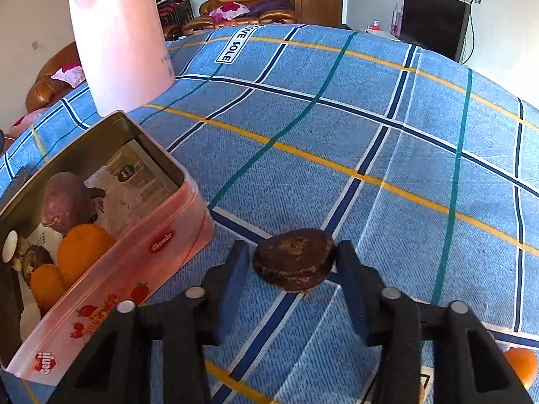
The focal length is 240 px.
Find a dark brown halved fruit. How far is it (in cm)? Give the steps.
Location: (293, 259)
Endpoints: (258, 276), (335, 248)
Apparent size = sqrt((335 - 258)^2 + (276 - 248)^2) = 82 px
Real size ≈ 4.0 cm
Distance = focal length * real size / apparent size = 240 * 4.0 / 82 = 11.7 cm
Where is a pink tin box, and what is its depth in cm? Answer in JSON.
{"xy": [163, 240], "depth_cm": 10.7}
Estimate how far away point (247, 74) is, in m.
0.276
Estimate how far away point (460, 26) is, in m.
0.860
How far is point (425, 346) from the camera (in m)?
0.093
